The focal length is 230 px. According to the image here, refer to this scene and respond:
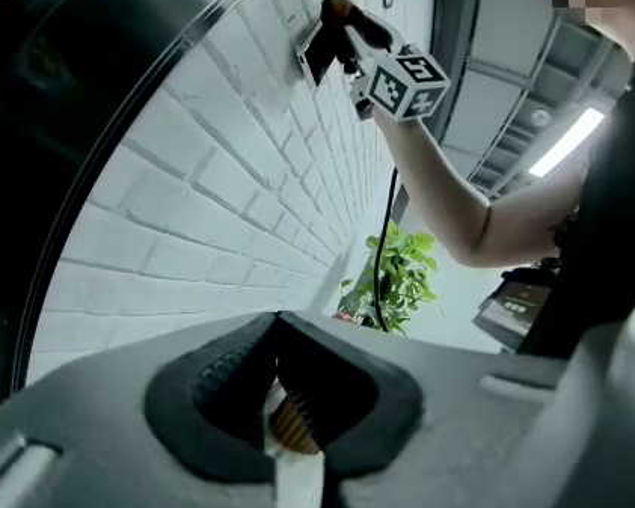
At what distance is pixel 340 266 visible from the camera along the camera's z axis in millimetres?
1464

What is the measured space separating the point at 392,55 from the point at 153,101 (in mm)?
324

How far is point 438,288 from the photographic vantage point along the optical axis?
13.901ft

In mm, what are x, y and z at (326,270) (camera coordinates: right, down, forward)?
(46, 85, 1175)

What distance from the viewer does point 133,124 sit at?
13.8cm

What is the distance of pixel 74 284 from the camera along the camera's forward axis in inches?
6.08

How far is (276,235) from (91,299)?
14.62 inches

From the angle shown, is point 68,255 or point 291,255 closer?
point 68,255

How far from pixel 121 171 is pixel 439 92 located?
377 mm

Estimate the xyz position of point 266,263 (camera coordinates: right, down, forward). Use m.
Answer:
(-0.118, 0.023, 0.524)

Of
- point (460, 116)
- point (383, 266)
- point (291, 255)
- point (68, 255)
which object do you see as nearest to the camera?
point (68, 255)

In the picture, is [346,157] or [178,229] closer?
[178,229]

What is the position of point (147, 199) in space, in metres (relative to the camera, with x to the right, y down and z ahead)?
(-0.176, -0.051, 0.191)

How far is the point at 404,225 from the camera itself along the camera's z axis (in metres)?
3.786

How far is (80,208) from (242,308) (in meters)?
0.435

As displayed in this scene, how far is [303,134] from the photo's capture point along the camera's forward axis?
39.8 centimetres

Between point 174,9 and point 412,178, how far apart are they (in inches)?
13.93

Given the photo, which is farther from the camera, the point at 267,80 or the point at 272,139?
the point at 272,139

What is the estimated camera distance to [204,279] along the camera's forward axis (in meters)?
0.346

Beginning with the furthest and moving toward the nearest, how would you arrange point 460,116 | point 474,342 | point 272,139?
point 474,342, point 460,116, point 272,139

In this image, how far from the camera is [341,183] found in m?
0.748

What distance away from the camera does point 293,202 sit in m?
0.495

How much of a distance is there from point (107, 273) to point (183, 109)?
7.73 inches
